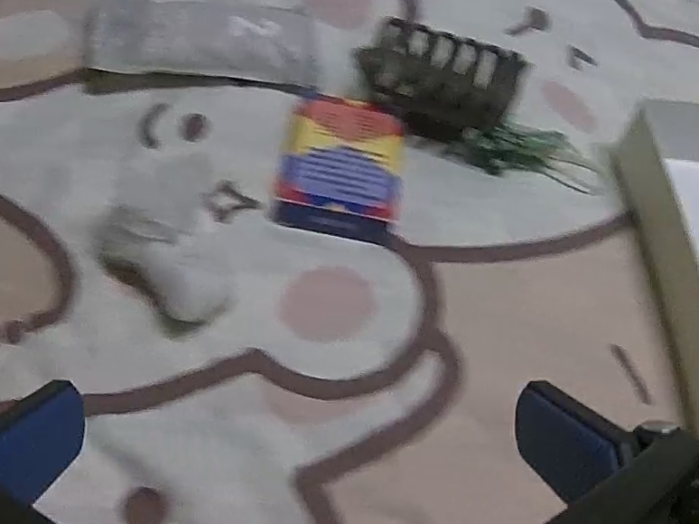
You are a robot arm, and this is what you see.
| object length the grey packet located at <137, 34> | 14.1 cm. |
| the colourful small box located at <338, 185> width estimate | 6.3 cm. |
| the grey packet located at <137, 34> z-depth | 39.2 cm. |
